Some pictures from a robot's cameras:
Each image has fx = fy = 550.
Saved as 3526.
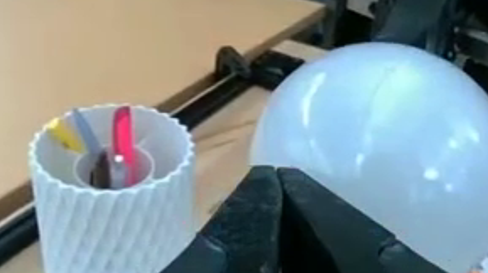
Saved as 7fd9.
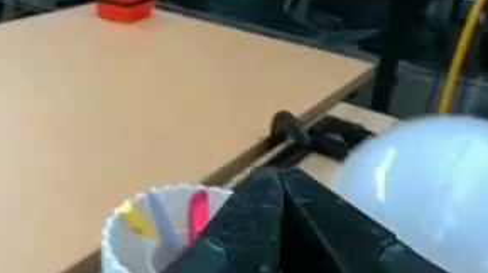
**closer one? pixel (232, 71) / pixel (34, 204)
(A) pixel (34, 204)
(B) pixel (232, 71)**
A

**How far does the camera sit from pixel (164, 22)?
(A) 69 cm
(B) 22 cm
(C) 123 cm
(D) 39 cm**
C

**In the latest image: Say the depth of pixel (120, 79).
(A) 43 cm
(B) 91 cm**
B

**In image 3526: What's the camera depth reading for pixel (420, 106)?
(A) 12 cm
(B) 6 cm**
A

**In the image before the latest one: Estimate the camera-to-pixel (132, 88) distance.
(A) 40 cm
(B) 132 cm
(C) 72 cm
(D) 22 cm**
C

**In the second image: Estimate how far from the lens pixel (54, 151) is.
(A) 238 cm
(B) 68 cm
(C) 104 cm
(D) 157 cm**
B

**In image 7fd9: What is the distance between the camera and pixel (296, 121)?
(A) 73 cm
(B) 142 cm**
A

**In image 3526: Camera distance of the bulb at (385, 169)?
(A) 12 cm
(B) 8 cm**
A

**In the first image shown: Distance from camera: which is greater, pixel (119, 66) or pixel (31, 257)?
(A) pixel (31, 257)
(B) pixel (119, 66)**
B

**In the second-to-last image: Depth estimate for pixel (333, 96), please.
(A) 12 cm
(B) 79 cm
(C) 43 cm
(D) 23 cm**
A

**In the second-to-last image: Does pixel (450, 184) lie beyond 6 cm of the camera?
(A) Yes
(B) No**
A

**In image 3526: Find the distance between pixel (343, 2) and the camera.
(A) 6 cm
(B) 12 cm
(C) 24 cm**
C

